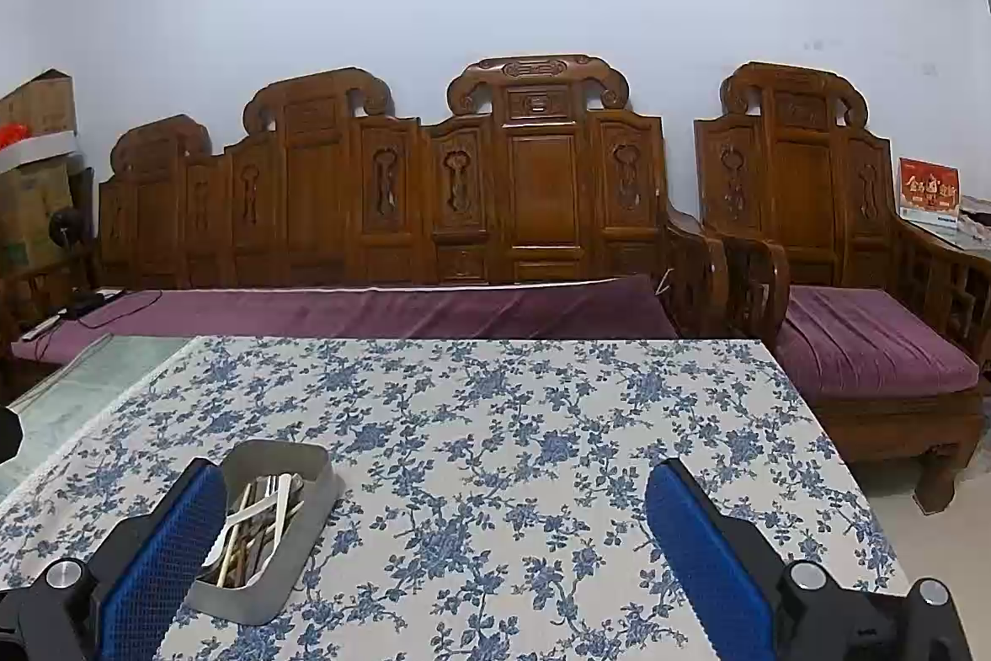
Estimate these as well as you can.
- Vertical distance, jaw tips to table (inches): 11.5
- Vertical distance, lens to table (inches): 14.8
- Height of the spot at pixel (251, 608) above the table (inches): 1.0
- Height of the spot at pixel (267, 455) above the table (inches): 1.4
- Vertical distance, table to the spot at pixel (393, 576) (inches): 0.0
